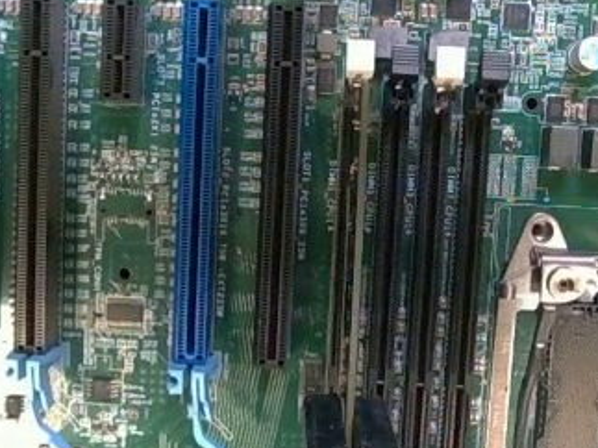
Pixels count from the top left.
| the spot at 49,447 depth | 193 mm |
| camera-to-spot at 4,432 distance | 193 mm |
| the spot at 263,356 depth | 181 mm |
| depth of the spot at 204,24 | 175 mm |
| depth at the spot at 547,174 | 186 mm |
| the spot at 26,99 distance to camera | 175 mm |
